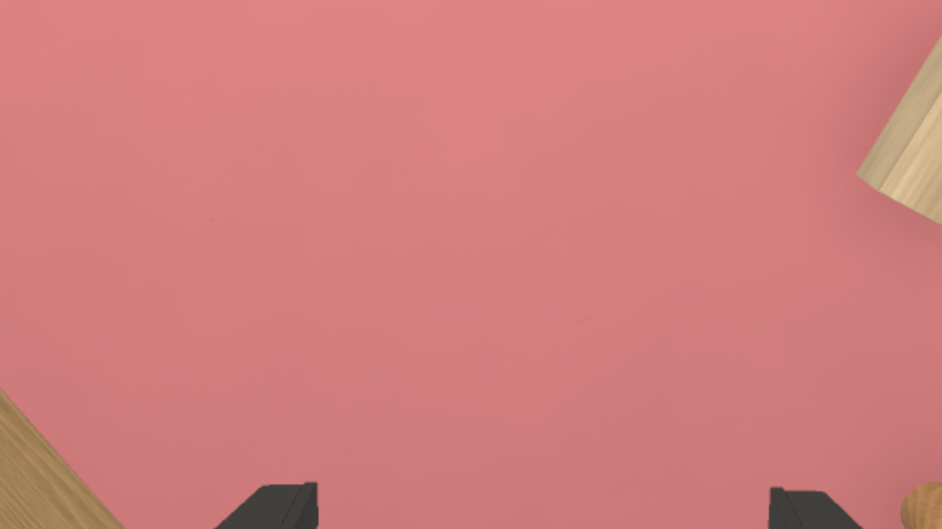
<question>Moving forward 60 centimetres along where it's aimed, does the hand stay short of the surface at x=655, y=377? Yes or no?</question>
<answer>No.</answer>
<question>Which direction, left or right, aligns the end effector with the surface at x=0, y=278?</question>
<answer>left</answer>
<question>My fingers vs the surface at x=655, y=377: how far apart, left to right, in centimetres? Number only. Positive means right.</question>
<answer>+4.6</answer>
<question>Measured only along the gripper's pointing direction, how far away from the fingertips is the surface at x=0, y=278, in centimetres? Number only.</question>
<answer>29.0</answer>
